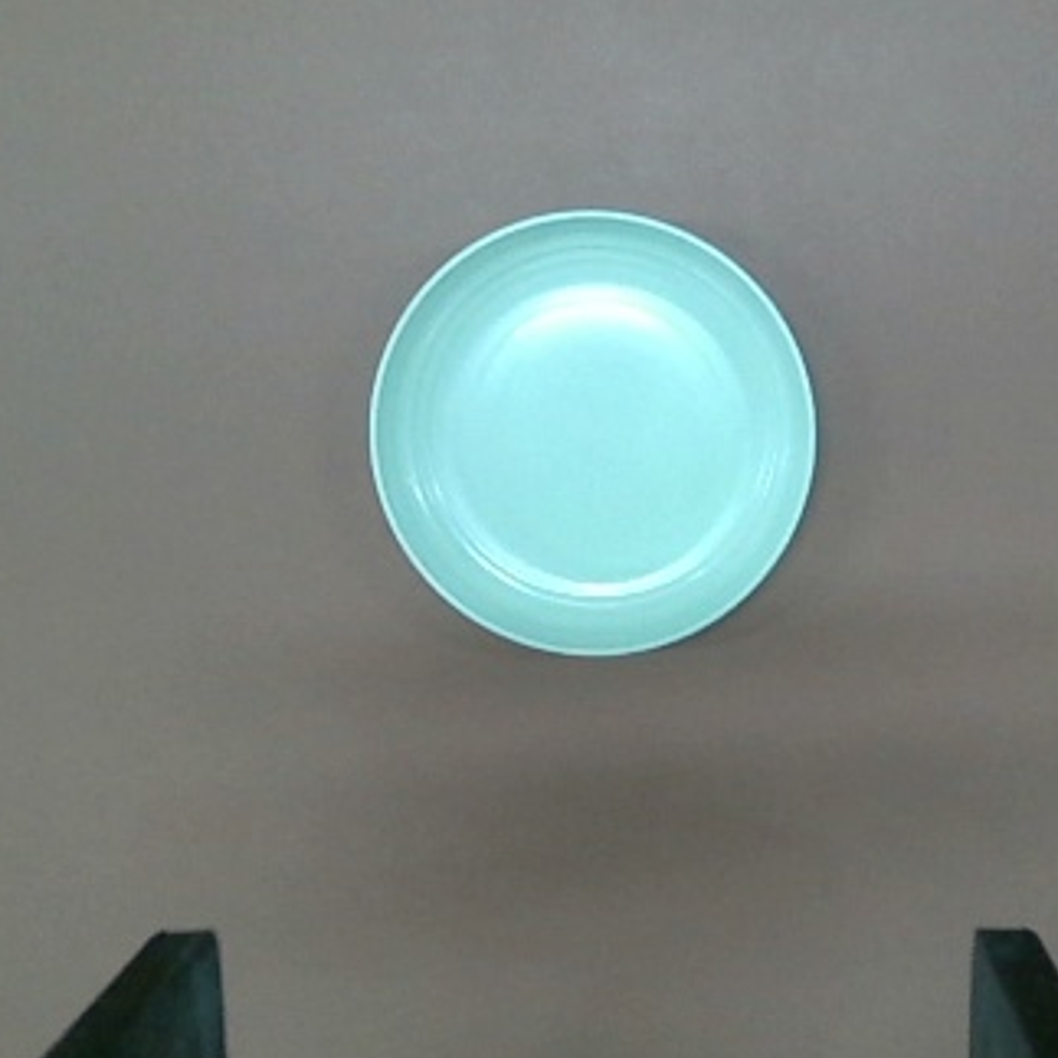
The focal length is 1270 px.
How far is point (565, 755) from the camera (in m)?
0.605
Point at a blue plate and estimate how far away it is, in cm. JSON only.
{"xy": [594, 414], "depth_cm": 58.2}
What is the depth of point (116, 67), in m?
0.570
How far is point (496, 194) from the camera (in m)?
0.575
